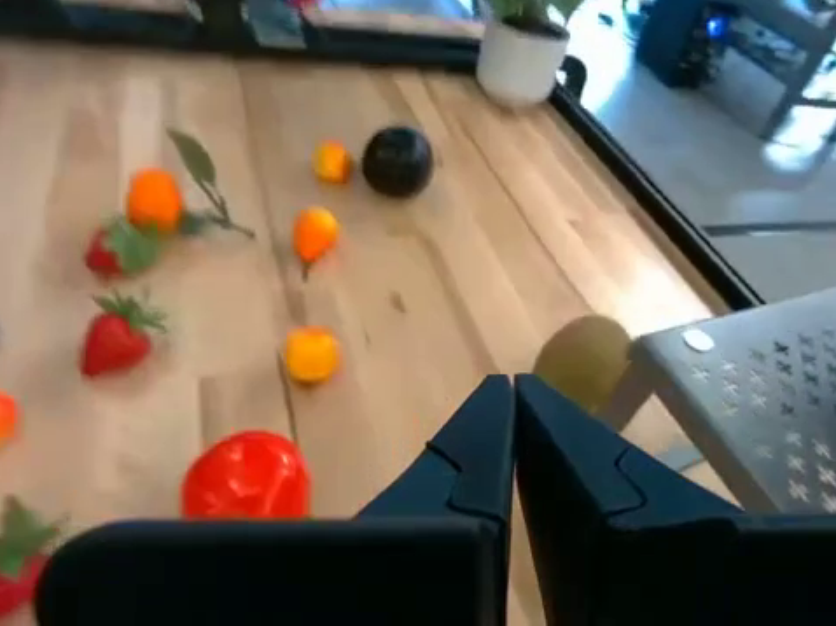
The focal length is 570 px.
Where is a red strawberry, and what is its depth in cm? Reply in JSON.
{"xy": [116, 343], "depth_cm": 29.3}
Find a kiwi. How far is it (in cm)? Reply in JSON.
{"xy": [583, 355], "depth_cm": 33.4}
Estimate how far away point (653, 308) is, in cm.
45.0
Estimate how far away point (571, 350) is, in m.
0.337
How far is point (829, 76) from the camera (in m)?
3.158
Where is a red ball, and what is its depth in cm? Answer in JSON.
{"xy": [249, 476], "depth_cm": 24.1}
